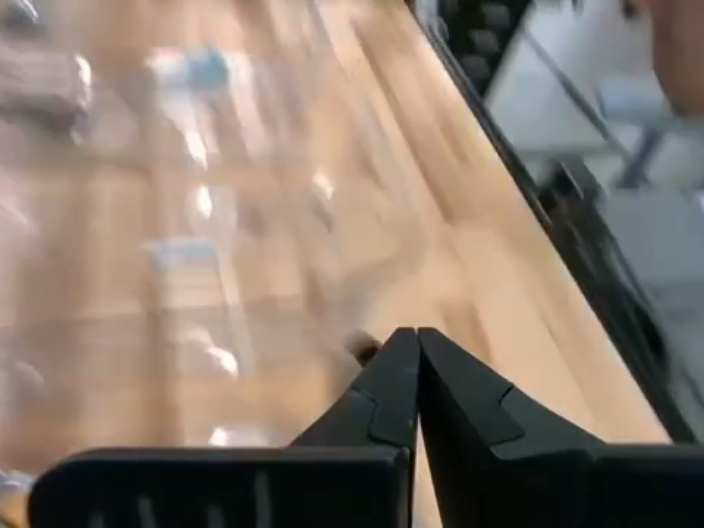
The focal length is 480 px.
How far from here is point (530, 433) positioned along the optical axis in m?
0.06

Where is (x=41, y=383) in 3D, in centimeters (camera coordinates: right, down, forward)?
(-17.1, 6.6, 26.9)

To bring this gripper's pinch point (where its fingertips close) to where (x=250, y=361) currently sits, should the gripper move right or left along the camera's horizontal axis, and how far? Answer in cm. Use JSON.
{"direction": "left", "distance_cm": 7.9}

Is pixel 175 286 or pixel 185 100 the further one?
pixel 185 100

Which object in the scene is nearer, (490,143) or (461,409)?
(461,409)

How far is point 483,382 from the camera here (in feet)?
0.25

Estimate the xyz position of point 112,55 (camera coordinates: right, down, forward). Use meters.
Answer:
(-0.221, -0.193, 0.448)

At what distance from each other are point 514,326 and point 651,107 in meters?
0.53

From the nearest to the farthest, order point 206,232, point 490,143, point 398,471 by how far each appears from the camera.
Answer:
point 398,471
point 206,232
point 490,143

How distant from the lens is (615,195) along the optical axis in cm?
72.4

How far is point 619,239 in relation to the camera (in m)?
0.67

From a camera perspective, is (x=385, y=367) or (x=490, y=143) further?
(x=490, y=143)

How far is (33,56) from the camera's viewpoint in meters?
0.43

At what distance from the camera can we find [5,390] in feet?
0.86

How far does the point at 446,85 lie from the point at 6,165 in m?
0.42

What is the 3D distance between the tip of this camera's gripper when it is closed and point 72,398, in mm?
238

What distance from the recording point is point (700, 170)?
0.72 metres

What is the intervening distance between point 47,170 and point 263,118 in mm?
176

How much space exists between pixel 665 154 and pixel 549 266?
49.9cm

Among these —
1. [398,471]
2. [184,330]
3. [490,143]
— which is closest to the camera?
[398,471]

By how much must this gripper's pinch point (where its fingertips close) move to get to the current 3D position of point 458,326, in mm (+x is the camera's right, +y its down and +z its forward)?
(62, 26, 235)

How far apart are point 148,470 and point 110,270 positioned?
1.038 feet

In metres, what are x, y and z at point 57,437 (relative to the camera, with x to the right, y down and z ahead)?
(-0.154, 0.091, 0.254)

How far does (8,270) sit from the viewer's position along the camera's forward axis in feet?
1.00

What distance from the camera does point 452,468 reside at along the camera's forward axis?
7.5 centimetres

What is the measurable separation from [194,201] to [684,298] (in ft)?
2.08

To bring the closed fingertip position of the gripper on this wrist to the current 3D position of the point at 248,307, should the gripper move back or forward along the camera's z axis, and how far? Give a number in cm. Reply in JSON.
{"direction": "forward", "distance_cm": 21.2}
